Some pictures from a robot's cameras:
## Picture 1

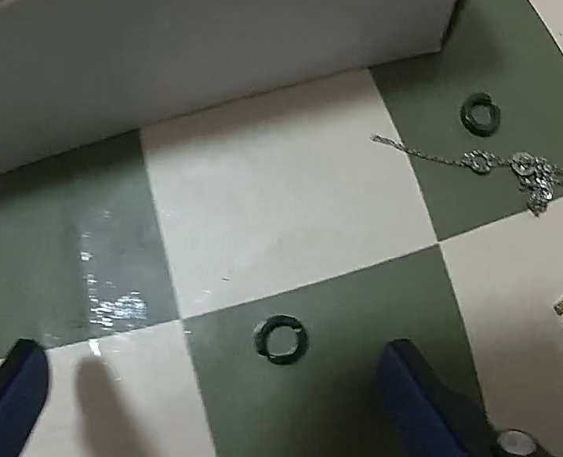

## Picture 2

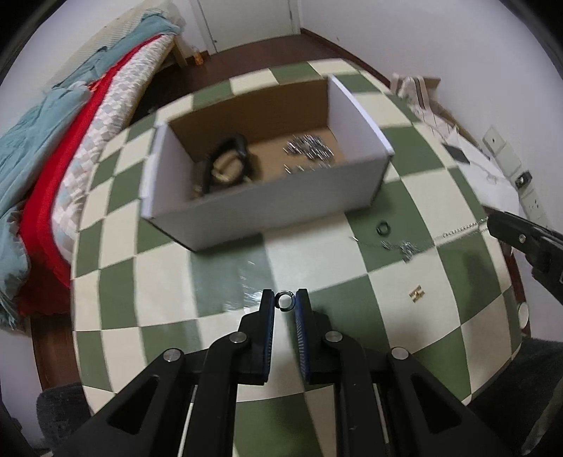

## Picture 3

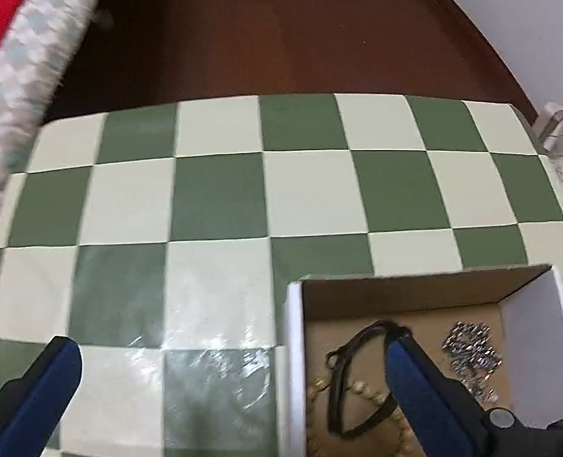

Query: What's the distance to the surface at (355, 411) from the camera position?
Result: That's 0.217 m.
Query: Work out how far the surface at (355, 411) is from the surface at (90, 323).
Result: approx 0.191 m
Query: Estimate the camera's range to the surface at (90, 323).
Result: 0.233 m or so.
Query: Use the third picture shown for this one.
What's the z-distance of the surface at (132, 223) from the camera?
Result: Depth: 0.271 m.
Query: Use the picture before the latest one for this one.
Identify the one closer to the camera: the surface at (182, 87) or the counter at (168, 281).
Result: The counter at (168, 281) is in front.
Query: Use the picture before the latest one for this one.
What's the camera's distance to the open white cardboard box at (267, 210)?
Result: Roughly 0.159 m from the viewpoint.
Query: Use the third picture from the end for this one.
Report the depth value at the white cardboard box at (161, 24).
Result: It's about 0.102 m away.
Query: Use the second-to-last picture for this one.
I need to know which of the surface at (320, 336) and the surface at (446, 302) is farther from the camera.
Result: Probably the surface at (446, 302).
